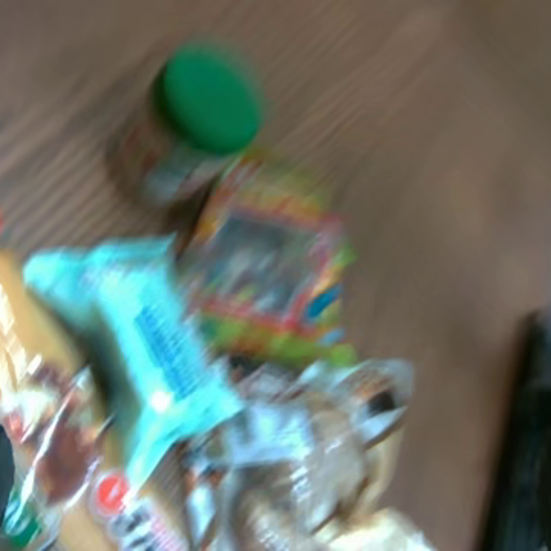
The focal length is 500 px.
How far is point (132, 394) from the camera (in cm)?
24.3
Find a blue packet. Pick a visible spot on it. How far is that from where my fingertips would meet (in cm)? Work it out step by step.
Where the fingertips would meet: pixel (261, 452), depth ≈ 9.5 cm
Blue packet: pixel (106, 285), depth ≈ 25.5 cm
Forward = object depth - fingertip depth = 25.5 - 9.5 = 16.0 cm
Right of the fingertips ≈ -8.1 cm
Down from the fingertips ≈ -2.9 cm
Distance = √(forward² + right² + down²) = √(16.0² + (-8.1)² + (-2.9)²) = 18.2 cm
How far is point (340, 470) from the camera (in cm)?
31.1
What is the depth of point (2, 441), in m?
0.086
